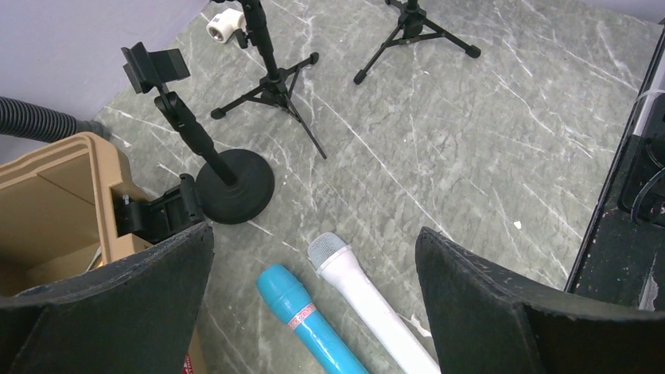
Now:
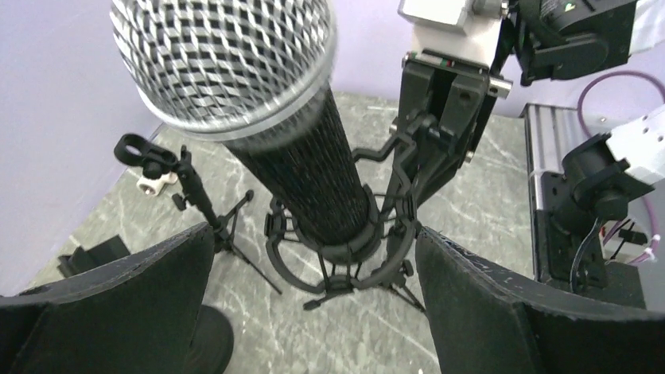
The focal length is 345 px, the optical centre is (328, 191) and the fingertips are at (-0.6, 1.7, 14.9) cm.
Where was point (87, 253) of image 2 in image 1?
[148, 54]
